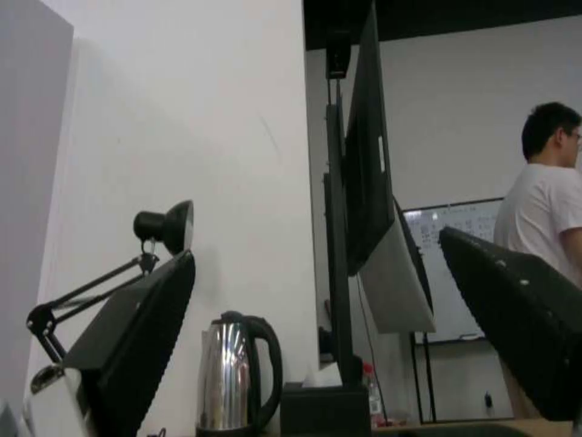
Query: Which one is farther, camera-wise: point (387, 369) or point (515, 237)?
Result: point (387, 369)
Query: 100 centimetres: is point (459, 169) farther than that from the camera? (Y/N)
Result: Y
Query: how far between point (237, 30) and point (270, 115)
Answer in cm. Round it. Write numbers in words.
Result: twenty-five centimetres
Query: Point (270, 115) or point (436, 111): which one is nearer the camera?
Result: point (270, 115)
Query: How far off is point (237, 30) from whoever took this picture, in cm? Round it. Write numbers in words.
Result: ninety-six centimetres
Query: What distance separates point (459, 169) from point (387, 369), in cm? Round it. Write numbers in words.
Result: one hundred forty-nine centimetres
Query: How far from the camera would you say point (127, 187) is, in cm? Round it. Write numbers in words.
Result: ninety-three centimetres
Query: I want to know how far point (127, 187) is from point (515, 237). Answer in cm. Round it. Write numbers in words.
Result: one hundred forty-eight centimetres
